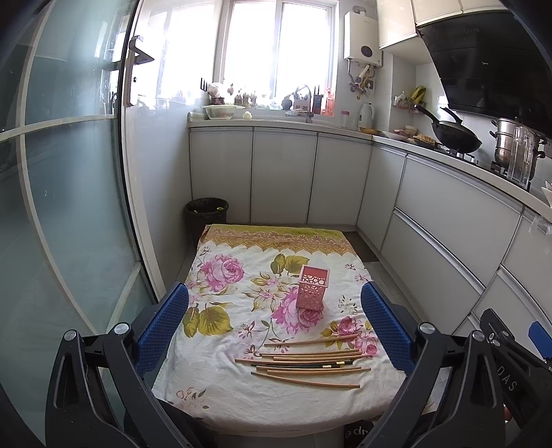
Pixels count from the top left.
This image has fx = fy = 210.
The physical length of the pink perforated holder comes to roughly 0.122 metres.
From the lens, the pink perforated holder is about 0.522 metres away.
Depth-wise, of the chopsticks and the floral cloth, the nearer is the floral cloth.
